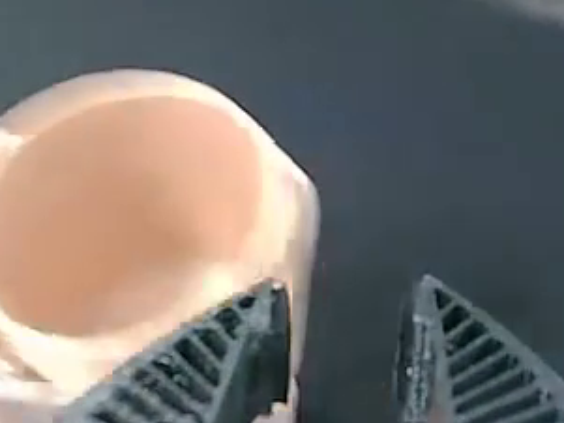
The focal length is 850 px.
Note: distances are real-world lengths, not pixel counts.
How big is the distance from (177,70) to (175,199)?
241 mm

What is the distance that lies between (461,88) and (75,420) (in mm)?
384

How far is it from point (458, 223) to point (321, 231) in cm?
6.7

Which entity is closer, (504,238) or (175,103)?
(175,103)

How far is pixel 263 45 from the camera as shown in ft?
1.549

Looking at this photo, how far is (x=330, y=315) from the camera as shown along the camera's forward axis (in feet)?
1.279

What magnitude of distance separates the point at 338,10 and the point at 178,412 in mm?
406

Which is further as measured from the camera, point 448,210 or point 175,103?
point 448,210

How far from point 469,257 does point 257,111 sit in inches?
5.34

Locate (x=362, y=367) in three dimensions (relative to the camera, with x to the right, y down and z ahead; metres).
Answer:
(0.036, 0.069, 0.377)

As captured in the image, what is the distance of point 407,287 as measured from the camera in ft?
1.299

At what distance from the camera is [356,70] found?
0.462 meters

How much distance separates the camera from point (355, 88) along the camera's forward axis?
1.494 ft

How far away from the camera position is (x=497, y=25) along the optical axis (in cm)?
47.5

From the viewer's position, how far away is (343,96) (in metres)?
0.453

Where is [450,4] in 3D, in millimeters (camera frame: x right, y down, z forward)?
(98, -121, 484)

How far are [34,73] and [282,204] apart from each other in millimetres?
300

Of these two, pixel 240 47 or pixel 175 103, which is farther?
pixel 240 47

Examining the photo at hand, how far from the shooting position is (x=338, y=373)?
1.236 ft

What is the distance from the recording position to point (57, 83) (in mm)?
462

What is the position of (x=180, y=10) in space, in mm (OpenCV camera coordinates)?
(-58, -116, 487)
